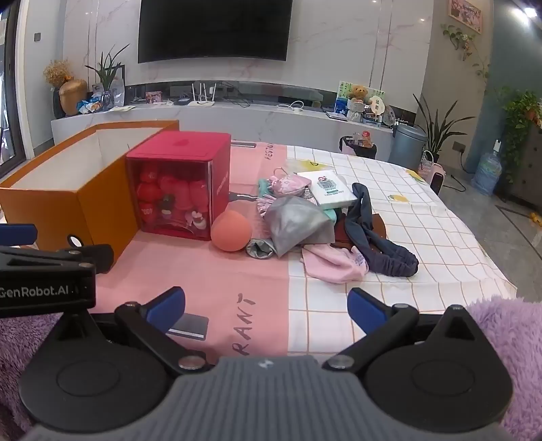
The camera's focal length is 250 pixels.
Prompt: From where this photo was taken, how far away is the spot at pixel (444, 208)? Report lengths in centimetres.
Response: About 45.6cm

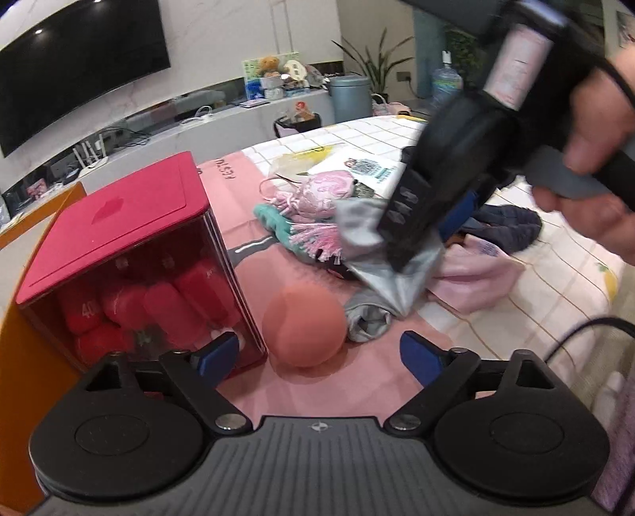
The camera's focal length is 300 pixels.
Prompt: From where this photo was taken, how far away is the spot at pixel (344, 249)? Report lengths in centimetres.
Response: About 20.2cm

